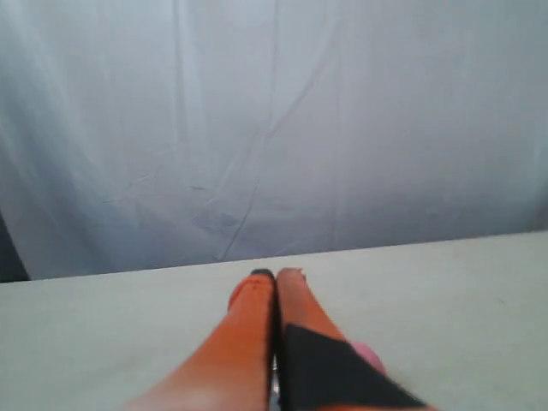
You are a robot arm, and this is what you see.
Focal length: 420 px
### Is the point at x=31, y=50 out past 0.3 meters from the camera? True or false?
true

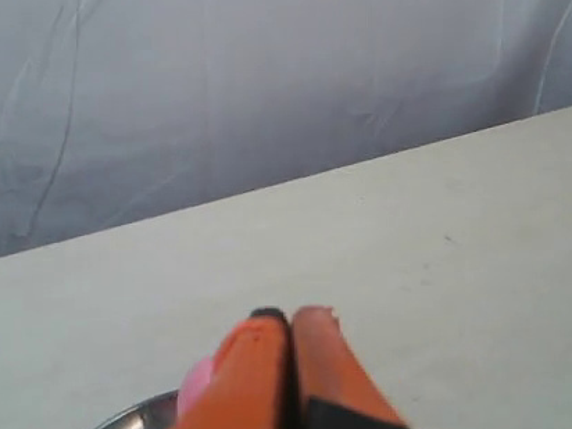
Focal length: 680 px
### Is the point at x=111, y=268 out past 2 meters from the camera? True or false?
false

